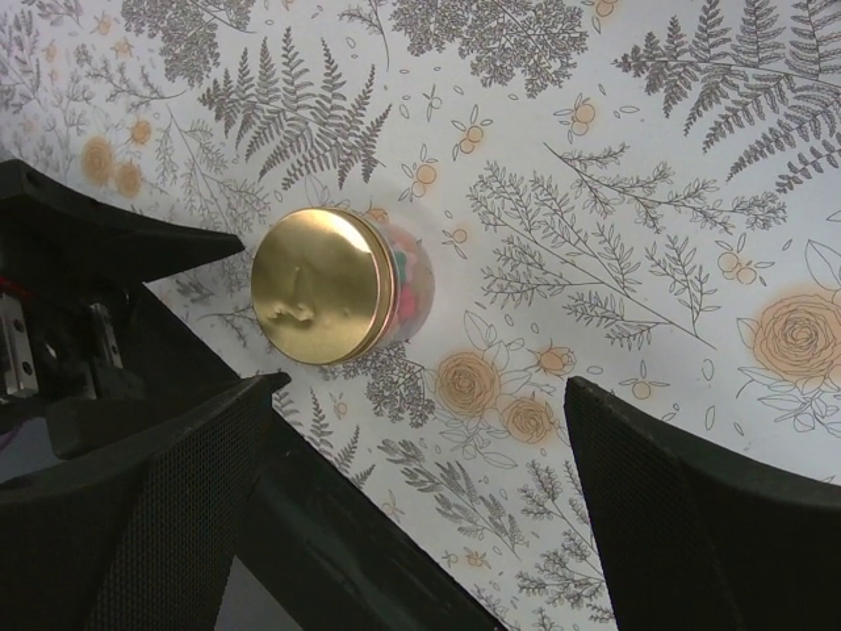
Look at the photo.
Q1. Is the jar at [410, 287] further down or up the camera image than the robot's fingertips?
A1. up

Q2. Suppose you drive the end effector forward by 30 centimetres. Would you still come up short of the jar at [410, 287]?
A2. no

